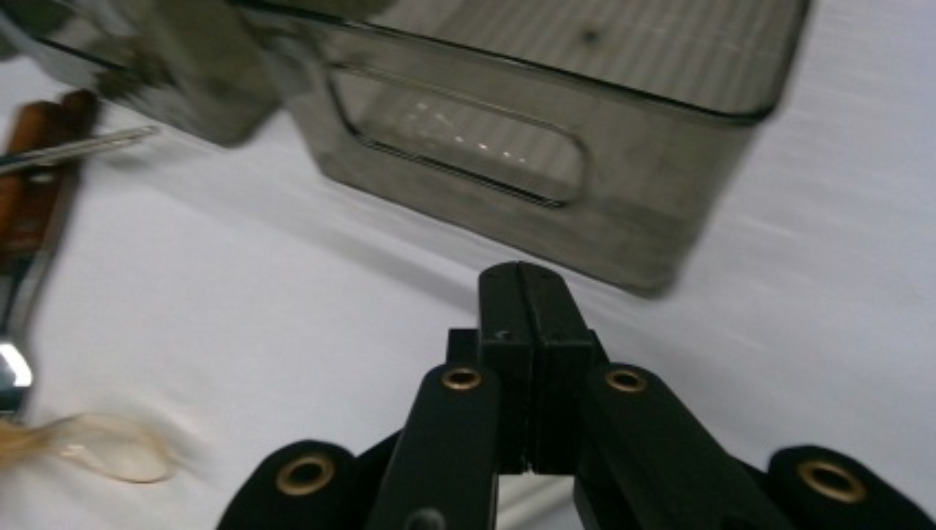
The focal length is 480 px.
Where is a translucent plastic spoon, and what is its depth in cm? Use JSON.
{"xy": [102, 442], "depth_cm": 15.1}
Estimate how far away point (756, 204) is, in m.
0.174
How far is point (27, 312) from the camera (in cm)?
17.9
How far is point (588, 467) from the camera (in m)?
0.069
